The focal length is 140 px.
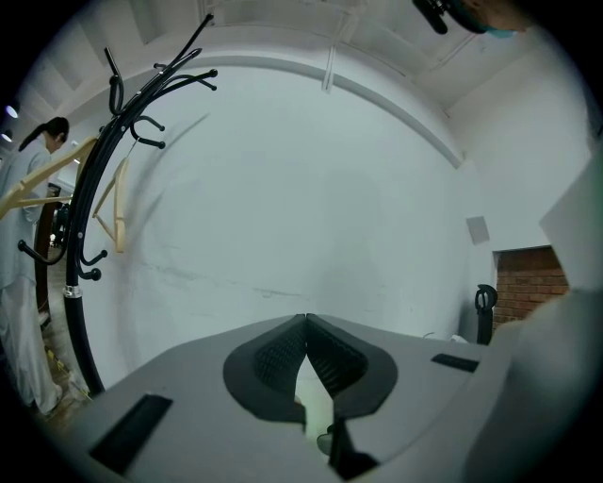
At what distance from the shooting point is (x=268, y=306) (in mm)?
372

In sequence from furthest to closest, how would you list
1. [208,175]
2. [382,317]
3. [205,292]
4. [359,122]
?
[359,122], [382,317], [208,175], [205,292]

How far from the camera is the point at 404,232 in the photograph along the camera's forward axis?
519mm

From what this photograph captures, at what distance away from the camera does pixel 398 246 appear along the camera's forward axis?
501 millimetres

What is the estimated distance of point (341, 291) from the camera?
42.4 cm

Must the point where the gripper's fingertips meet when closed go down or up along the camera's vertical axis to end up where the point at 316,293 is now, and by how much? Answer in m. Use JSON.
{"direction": "down", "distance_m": 0.101}

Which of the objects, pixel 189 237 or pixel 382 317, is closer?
pixel 189 237

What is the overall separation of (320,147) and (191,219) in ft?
1.635

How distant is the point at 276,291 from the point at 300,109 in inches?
28.07

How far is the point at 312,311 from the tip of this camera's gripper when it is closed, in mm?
327

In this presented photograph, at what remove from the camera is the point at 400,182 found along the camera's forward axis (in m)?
0.553

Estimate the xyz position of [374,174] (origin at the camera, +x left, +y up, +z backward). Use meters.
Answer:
(-0.290, 0.272, -0.516)

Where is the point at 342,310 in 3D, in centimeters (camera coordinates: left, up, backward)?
(-12.3, -21.9, -41.7)

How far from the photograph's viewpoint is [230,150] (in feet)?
1.306

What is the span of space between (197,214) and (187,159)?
8.39 inches

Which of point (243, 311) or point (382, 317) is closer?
point (243, 311)

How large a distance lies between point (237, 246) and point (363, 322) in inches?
18.44

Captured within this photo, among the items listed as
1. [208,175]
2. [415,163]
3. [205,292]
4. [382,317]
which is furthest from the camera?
[415,163]

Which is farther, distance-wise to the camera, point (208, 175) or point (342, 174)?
point (342, 174)

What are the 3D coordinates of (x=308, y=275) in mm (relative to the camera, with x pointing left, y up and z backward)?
(-15, -100, -407)

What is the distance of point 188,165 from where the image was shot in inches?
14.23

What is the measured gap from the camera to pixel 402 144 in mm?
610

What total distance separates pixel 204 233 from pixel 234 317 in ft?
0.816

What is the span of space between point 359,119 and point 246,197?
0.674 m

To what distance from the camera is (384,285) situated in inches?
18.34

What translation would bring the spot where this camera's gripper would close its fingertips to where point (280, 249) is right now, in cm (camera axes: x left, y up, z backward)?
(7.3, 3.1, -28.9)

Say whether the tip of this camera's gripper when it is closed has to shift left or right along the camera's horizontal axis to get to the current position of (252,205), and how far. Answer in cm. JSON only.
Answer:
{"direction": "left", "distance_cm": 15.8}
